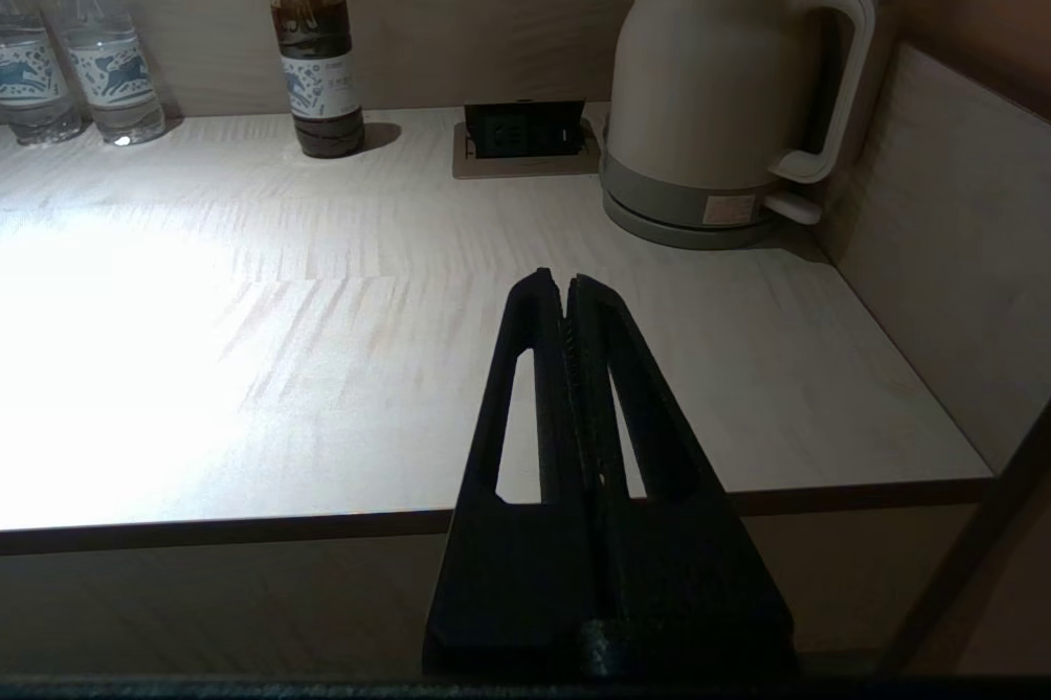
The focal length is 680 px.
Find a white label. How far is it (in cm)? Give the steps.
Location: (319, 78)
Edge pixels: (289, 90), (352, 80)
Span in the image = √((352 − 289)² + (90 − 80)²) = 64 px
True span ≈ 5.7 cm
Distance from the camera = focal length × true span / span in the image = 680 × 5.7 / 64 = 60.6 cm
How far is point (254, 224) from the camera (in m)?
0.540
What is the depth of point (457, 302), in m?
0.457
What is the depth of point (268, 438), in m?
0.361
